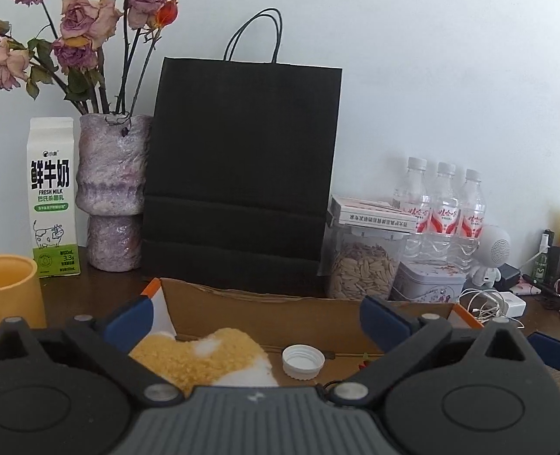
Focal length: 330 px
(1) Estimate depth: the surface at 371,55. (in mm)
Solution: It's about 493 mm away.
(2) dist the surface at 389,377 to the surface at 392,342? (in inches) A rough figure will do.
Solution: I get 2 in.
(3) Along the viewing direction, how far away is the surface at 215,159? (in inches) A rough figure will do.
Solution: 17 in.
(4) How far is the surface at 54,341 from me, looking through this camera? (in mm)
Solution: That's 74 mm.
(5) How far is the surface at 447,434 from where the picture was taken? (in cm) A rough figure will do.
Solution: Approximately 4 cm.
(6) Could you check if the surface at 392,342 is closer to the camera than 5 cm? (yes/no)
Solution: No.
